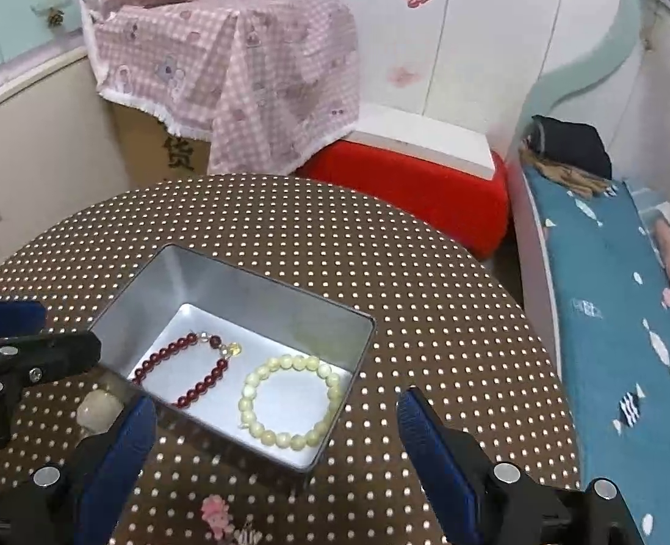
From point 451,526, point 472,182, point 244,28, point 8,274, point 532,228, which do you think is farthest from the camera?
point 472,182

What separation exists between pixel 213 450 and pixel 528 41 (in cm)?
152.7

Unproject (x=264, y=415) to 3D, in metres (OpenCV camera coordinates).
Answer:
(-0.043, 0.091, 0.225)

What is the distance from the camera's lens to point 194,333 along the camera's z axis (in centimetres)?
25.4

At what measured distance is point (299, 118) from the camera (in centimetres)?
105.2

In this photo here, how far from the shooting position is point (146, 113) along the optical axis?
86.3cm

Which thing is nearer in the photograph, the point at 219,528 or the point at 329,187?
the point at 219,528

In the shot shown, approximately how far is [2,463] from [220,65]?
78.8cm

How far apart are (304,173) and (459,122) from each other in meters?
0.68

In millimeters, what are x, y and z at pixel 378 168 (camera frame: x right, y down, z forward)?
(149, -343, 1224)

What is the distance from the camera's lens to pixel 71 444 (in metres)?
0.19

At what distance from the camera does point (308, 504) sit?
19.2cm

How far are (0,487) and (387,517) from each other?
262 millimetres

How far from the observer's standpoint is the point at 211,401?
0.744 feet

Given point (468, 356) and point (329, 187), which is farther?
point (329, 187)

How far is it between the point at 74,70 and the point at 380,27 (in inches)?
41.29

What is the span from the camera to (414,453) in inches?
3.87

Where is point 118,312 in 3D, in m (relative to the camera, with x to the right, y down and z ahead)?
(-0.129, 0.023, 0.199)

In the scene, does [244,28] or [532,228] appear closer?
[244,28]

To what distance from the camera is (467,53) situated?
1.19 meters

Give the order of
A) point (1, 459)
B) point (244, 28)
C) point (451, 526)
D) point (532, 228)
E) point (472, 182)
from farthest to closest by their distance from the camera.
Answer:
1. point (472, 182)
2. point (532, 228)
3. point (244, 28)
4. point (1, 459)
5. point (451, 526)

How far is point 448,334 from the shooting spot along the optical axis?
292 mm

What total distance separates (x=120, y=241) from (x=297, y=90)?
0.78 m
